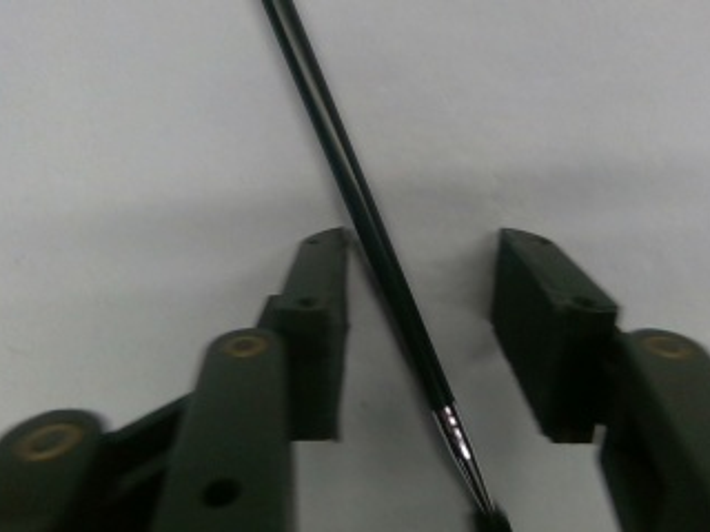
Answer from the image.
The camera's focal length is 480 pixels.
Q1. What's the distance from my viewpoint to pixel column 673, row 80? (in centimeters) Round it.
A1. 10

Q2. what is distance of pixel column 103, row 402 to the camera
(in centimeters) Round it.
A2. 12

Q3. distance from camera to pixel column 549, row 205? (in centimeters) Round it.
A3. 11

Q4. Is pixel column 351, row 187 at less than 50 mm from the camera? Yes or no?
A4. no

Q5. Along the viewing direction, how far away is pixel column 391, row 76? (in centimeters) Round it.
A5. 10

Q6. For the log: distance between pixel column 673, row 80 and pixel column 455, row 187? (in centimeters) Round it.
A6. 5

